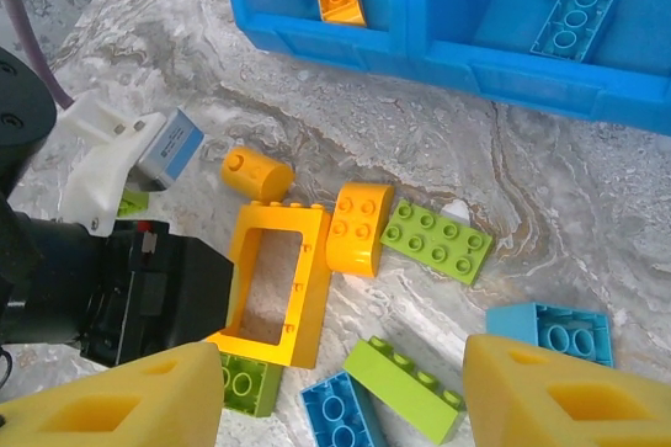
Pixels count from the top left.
Q: Quick sanity check: is the lime green eight-stud brick at 438,240 closer than 50 cm to the end effector tips? (Y/N)
A: Y
Q: Depth reading at the orange curved brick at 360,228? Answer in a sentence.
A: It's roughly 30.6 cm from the lens.
Q: can u tell if the orange curved brick at 360,228 is left or right of gripper
Tell me briefly.
A: The orange curved brick at 360,228? right.
